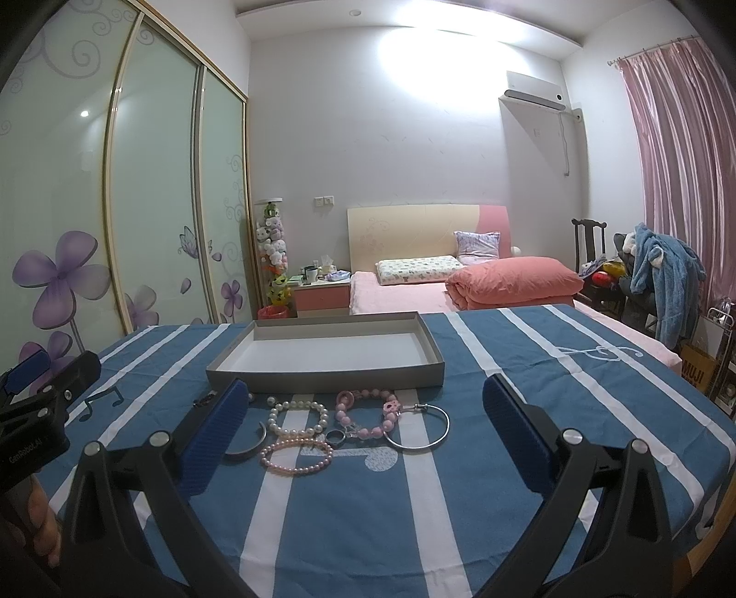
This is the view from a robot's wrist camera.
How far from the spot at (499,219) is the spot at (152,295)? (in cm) 263.6 centimeters
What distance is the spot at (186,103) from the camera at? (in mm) 1148 millimeters
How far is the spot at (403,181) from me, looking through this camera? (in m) 2.276 meters
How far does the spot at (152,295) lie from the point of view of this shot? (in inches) 41.9 inches
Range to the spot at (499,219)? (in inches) 90.3 inches
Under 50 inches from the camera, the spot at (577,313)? Yes
